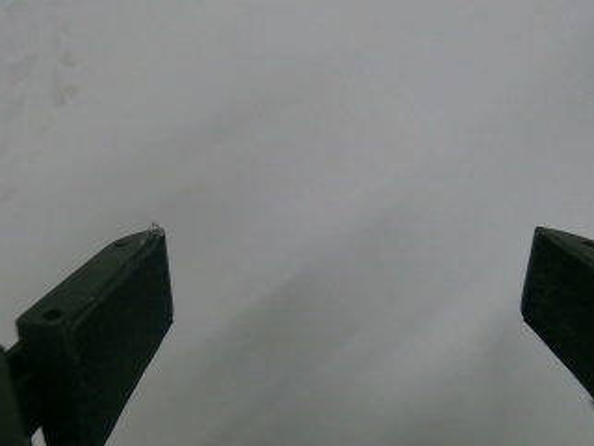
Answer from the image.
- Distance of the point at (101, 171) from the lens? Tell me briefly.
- 171 mm.
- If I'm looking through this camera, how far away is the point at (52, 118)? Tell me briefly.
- It's about 184 mm away.
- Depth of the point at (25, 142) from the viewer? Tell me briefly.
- 179 mm.
